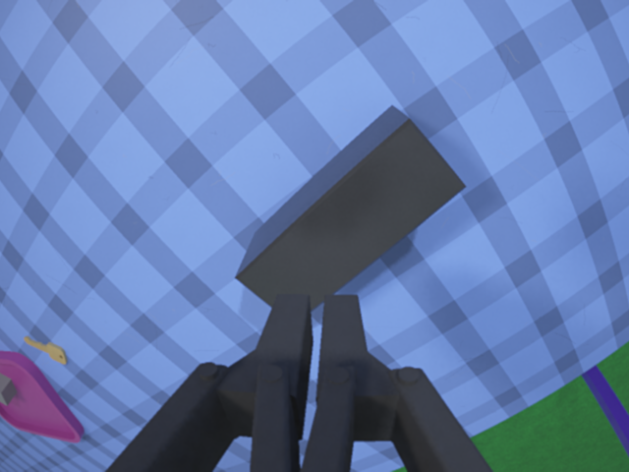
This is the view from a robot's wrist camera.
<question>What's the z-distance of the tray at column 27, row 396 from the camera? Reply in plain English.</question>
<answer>The image puts the tray at column 27, row 396 at a depth of 11.6 inches.</answer>
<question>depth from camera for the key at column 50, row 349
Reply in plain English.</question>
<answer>The camera sees the key at column 50, row 349 at a depth of 9.9 inches.</answer>
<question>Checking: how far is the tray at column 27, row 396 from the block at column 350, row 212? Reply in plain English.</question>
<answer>As the crow flies, the tray at column 27, row 396 to the block at column 350, row 212 is 15.9 inches.</answer>
